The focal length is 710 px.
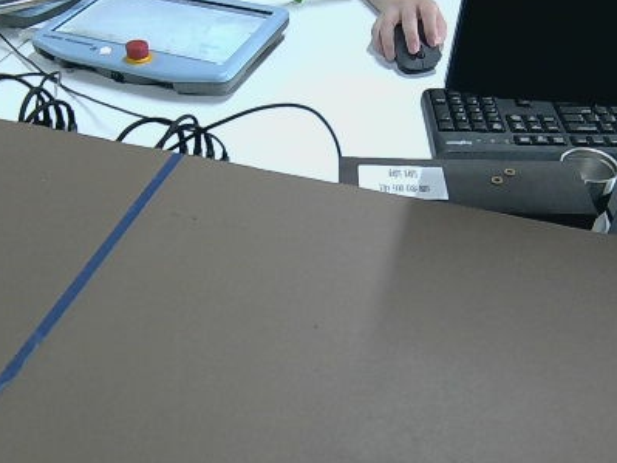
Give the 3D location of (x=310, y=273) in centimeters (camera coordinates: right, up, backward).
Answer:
(0.1, -3.1, -52.2)

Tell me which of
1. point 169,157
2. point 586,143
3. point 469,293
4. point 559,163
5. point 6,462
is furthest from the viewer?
point 586,143

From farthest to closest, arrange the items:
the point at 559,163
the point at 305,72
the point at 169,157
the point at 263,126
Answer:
the point at 305,72, the point at 263,126, the point at 559,163, the point at 169,157

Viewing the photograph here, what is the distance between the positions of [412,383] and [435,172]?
0.274 metres

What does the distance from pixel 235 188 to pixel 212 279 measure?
107mm

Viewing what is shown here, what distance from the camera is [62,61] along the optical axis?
0.950m

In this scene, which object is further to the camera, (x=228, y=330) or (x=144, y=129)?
(x=144, y=129)

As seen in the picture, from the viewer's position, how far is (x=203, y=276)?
51.7cm

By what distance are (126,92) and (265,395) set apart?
0.577 meters

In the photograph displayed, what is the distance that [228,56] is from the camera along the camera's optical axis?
921 millimetres

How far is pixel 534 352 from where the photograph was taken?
18.56 inches

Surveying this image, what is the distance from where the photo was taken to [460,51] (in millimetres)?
617

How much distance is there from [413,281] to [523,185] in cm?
20.3

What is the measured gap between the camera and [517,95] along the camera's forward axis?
0.644m

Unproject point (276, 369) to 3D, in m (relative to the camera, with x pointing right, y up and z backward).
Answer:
(-0.021, -0.088, -0.456)

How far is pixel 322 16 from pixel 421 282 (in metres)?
0.673

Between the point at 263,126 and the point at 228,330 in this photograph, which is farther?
the point at 263,126

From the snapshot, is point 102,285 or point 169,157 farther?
point 169,157

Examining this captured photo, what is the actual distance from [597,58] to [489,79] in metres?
0.090

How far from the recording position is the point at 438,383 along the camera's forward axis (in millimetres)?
450

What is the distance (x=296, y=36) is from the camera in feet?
3.369

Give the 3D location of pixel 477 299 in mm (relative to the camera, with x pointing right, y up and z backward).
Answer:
(119, -48, -505)

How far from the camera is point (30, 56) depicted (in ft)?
3.177
